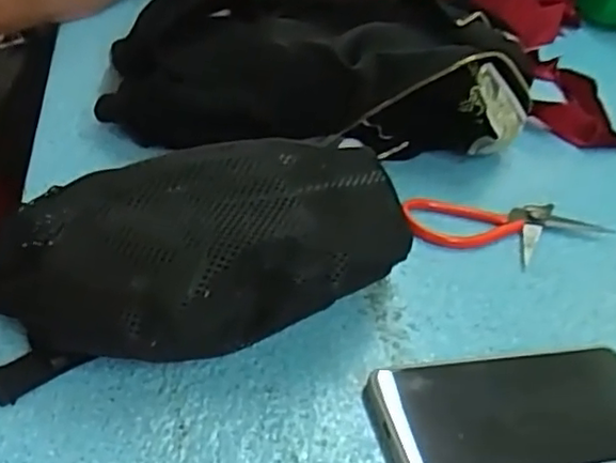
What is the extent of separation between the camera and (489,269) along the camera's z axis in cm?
49.8

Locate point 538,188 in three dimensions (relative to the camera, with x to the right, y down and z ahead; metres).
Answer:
(0.182, -0.034, 0.576)

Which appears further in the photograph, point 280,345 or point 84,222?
point 280,345

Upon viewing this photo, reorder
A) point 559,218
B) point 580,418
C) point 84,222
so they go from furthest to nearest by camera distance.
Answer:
point 559,218, point 580,418, point 84,222

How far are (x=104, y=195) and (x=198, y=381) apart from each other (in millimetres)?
118

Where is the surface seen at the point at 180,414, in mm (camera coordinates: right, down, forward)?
(-69, 100, 363)

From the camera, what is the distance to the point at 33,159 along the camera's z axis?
517 millimetres

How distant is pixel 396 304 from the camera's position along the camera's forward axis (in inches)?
17.94

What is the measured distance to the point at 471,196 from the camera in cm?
55.8

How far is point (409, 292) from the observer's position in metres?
0.465

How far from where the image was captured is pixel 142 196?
36.6cm

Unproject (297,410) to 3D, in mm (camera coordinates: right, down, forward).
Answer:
(-6, 100, 381)

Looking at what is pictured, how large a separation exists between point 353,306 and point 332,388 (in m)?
0.067

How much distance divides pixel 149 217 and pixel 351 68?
229 millimetres

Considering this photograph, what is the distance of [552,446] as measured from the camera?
1.254ft

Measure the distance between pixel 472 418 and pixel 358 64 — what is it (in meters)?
0.270

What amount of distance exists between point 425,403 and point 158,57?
32.3 cm

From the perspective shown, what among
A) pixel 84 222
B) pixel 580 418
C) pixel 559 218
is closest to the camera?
pixel 84 222

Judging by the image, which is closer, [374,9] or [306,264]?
[306,264]

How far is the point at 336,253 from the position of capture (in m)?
0.367

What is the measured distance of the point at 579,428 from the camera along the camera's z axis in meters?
0.394

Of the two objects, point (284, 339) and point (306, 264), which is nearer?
point (306, 264)

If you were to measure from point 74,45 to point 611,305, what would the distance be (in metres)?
0.488
